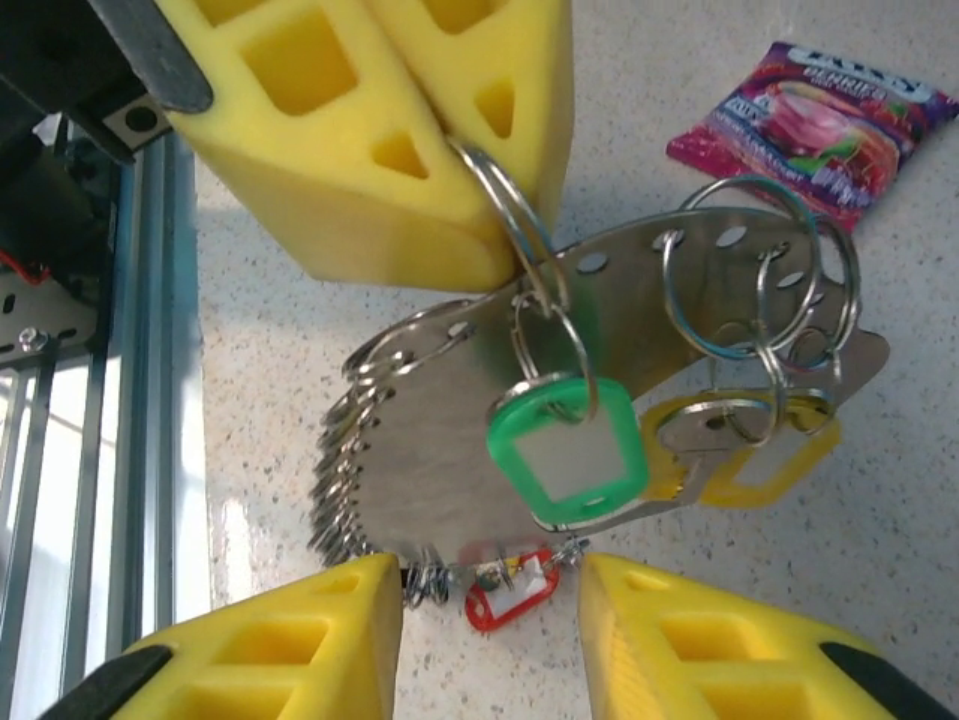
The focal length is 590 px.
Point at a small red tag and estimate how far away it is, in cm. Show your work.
Position in the image: (495, 608)
Opposite edges: (468, 617), (554, 565)
Size in pixels = √((554 − 468)² + (617 − 565)²) = 100 px
Actual size ≈ 4.4 cm
Depth = focal length × actual size / size in pixels = 590 × 4.4 / 100 = 26.0 cm
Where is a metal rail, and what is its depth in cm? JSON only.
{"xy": [105, 566], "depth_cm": 27.6}
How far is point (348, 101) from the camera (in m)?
0.06
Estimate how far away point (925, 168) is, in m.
0.38
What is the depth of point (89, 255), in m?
0.37
